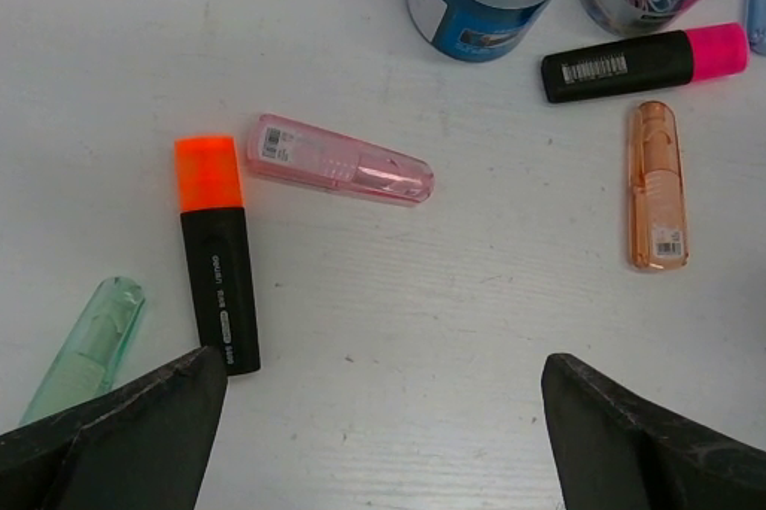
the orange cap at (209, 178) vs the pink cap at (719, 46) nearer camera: the orange cap
